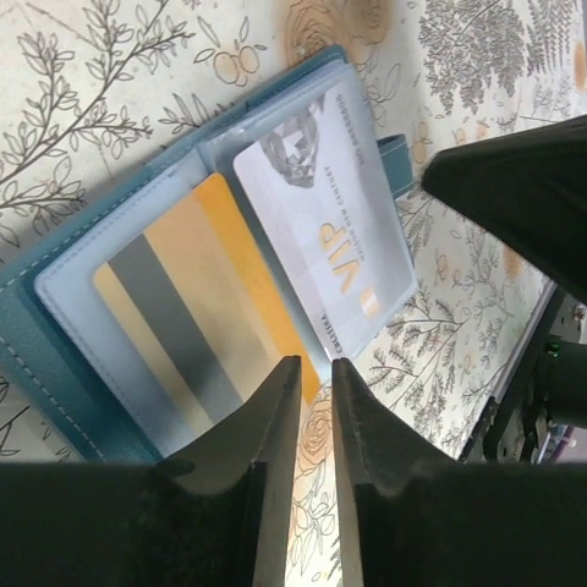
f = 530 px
**Question:** How much space is there between your fingertips and the card holder at pixel (25, 341)?
**Answer:** 2.9 inches.

**Question:** how much do we shift the wrist sideways to center the fingers on the pale credit card at pixel (308, 170)
**Answer:** Left by 0.1 inches.

**Question:** Quick check: fingertips to the pale credit card at pixel (308, 170), along the approach axis, how far?
**Answer:** 2.2 inches.

